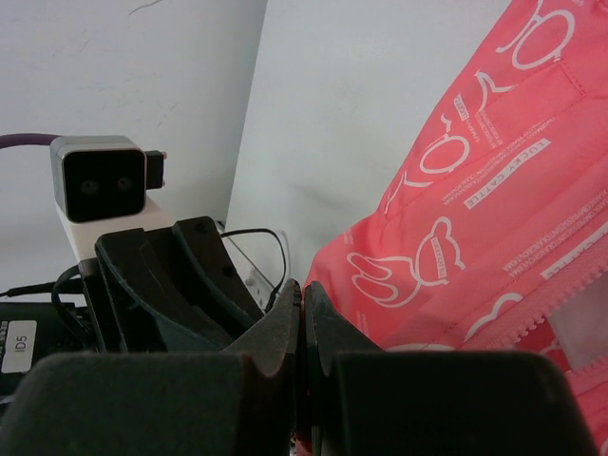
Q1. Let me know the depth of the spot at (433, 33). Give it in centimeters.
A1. 28.6 centimeters

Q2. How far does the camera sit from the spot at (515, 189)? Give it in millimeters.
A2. 194 millimeters

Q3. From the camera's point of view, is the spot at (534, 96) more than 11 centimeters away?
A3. yes

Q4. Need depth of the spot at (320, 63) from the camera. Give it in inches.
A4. 16.9 inches

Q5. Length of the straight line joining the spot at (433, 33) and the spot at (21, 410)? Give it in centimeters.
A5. 32.7 centimeters

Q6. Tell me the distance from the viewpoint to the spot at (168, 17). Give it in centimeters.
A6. 60.8 centimeters

